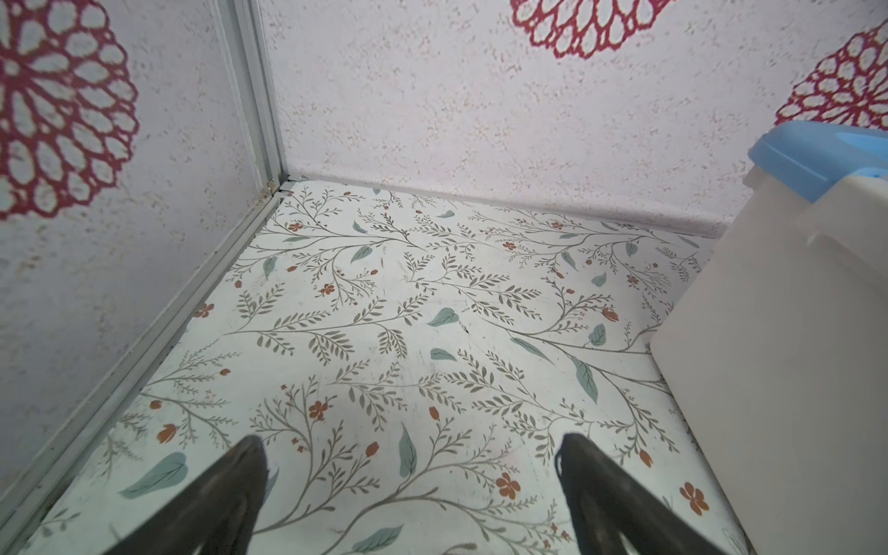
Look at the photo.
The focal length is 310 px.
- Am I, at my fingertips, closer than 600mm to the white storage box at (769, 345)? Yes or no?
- Yes
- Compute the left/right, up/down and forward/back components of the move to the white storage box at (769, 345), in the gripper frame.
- Right by 216mm, down by 32mm, forward by 86mm
